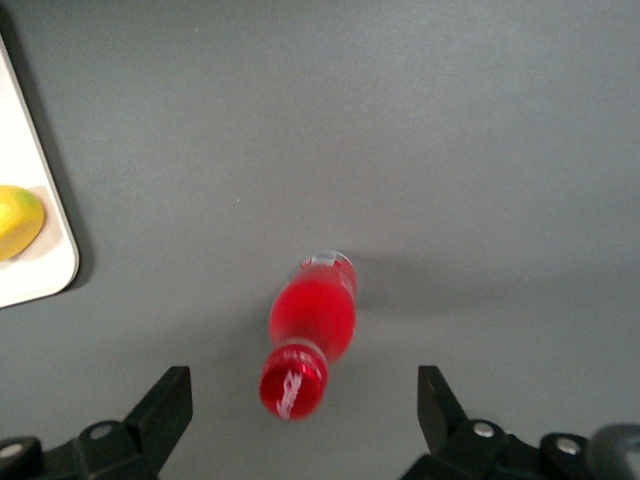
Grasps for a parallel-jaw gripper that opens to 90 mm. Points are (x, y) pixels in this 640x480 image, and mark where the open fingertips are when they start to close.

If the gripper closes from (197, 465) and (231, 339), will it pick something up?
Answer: No

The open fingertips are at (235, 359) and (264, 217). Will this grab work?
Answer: No

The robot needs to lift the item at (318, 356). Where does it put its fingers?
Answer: [[249, 344], [348, 370]]

